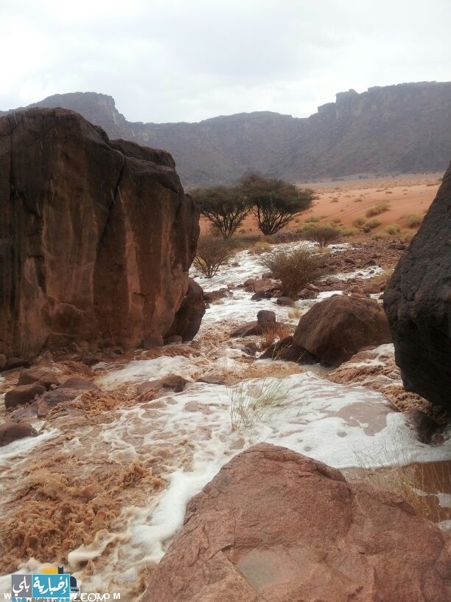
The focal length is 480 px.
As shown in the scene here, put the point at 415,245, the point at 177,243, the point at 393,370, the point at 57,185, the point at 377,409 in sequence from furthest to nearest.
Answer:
1. the point at 177,243
2. the point at 57,185
3. the point at 393,370
4. the point at 377,409
5. the point at 415,245

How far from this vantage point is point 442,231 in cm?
262

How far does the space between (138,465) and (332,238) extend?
55.1 ft

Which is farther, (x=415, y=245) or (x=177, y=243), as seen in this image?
(x=177, y=243)

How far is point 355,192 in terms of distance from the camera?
4219 cm

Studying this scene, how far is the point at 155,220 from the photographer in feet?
22.3

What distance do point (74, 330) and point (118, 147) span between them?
265cm

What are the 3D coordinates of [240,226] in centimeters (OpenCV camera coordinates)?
(83, -410, 2650)

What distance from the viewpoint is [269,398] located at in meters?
4.22

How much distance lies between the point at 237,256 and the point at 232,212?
570cm

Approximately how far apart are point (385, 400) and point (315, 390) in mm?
712

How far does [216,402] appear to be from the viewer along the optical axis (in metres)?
4.45

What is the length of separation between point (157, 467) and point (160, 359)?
9.82 ft

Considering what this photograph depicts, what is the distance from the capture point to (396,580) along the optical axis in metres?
1.74

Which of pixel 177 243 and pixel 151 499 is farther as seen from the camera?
pixel 177 243

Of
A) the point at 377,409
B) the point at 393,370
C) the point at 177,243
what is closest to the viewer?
the point at 377,409

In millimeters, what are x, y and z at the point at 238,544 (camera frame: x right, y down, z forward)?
(51, 964, 1919)

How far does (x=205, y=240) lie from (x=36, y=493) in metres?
12.4

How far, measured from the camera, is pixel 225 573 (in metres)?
1.74

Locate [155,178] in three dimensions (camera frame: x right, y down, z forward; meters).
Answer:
(-0.98, -1.72, 6.78)

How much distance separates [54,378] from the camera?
5156mm

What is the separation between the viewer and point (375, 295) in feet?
31.8

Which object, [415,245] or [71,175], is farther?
[71,175]
